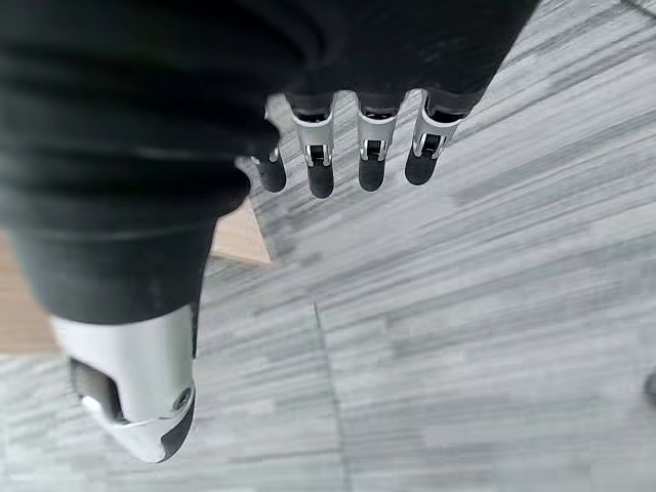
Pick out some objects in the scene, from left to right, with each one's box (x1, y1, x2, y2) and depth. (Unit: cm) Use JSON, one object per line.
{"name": "dark round object", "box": [308, 164, 334, 199], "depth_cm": 23.2}
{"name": "dark round object", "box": [359, 157, 385, 192], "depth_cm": 21.6}
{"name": "dark round object", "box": [405, 150, 437, 186], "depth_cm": 21.9}
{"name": "dark round object", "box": [644, 371, 656, 406], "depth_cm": 44.0}

